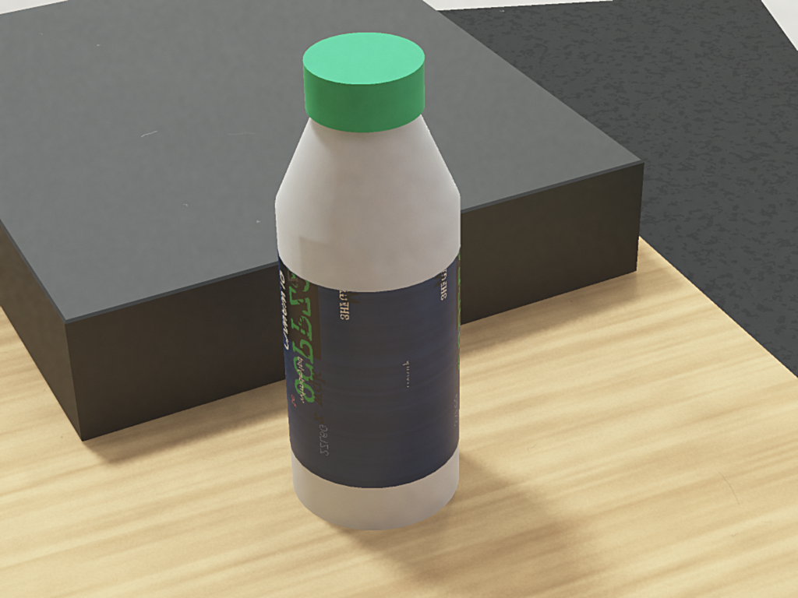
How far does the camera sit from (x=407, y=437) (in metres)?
0.46

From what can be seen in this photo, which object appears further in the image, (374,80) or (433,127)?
(433,127)

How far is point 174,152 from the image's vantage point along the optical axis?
22.40 inches

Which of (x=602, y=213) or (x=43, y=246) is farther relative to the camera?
(x=602, y=213)

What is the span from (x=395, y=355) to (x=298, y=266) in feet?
0.11

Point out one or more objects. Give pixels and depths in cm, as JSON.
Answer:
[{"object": "bottle", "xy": [370, 291], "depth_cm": 43.0}]

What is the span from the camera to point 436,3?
2912mm

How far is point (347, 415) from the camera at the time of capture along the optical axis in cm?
45.2

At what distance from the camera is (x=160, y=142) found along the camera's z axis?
575mm

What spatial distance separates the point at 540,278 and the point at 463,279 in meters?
0.03

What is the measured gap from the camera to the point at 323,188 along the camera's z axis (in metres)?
0.42

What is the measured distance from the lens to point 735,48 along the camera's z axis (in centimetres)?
73.5

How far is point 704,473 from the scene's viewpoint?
0.49 meters

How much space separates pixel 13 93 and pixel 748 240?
266 mm

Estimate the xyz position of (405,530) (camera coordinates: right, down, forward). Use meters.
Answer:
(0.002, 0.064, 0.472)

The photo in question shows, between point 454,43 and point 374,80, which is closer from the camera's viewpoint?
point 374,80

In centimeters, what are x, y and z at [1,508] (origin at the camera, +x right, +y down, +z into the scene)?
(-11.3, 5.9, 48.3)

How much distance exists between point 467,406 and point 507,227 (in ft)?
0.20
